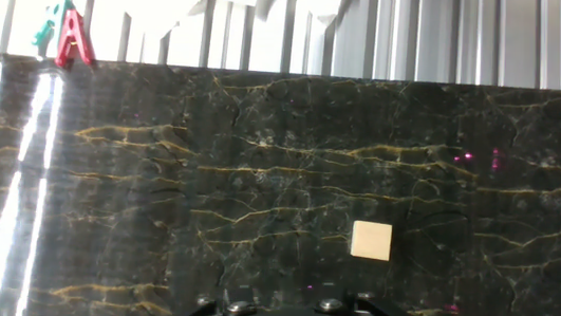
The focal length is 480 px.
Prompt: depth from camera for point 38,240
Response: 45.0 cm

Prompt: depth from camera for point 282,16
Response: 47.1 cm

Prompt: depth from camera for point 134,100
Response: 46.4 cm

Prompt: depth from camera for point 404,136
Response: 44.4 cm

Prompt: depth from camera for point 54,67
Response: 47.4 cm

